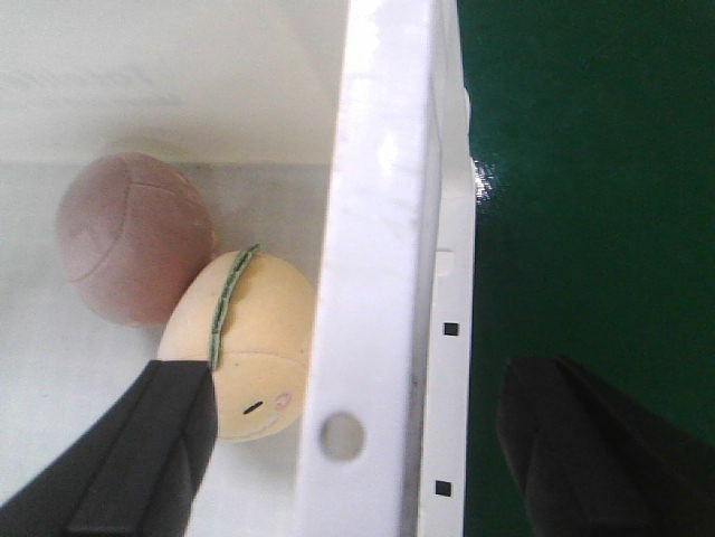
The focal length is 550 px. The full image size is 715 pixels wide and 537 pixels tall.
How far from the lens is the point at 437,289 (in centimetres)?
23.8

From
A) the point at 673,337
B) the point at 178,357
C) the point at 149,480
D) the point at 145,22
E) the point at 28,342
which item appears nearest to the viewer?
the point at 149,480

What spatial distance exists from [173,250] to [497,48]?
23.1 cm

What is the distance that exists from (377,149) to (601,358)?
24.9 cm

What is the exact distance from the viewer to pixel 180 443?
0.280 ft

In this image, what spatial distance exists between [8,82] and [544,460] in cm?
28.6

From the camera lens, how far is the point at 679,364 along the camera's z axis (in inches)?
11.00

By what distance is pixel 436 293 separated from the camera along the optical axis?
23.8 cm

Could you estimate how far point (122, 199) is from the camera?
0.264 metres

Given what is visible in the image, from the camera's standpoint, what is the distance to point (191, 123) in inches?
11.57

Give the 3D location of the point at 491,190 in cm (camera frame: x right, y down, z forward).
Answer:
(7.8, -3.5, 32.4)

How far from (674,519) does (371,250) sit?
5.1cm

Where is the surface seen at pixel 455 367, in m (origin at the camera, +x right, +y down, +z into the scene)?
(0.040, 0.048, 0.226)

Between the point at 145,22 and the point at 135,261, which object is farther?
the point at 135,261

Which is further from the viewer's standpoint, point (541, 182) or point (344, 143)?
point (541, 182)

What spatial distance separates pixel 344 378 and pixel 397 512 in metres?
0.018

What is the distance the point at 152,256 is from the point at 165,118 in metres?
0.077

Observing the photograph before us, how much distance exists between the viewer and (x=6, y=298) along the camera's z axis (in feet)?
1.177

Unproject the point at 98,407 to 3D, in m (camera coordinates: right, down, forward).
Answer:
(-0.151, 0.093, 0.326)

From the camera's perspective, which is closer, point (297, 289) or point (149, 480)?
point (149, 480)

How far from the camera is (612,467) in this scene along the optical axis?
7.9 cm

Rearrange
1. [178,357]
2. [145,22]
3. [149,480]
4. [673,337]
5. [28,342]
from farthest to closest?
[28,342], [673,337], [178,357], [145,22], [149,480]

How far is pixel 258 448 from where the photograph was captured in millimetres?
296
